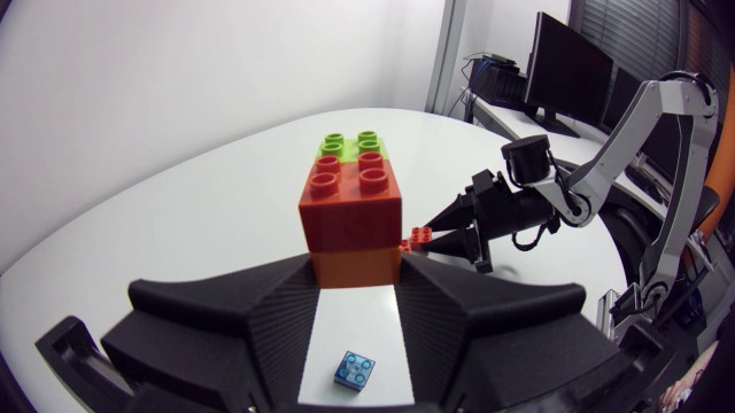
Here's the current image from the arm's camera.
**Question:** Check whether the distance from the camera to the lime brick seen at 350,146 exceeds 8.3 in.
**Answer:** No

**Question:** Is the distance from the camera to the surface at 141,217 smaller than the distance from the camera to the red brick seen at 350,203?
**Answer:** No

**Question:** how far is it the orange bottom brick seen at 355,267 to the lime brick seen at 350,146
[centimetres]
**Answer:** 5.3 cm

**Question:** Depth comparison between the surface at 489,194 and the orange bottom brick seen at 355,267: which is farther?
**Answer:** The surface at 489,194

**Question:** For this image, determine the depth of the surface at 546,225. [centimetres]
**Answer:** 30.6 cm

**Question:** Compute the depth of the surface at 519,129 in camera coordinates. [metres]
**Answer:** 0.931 m

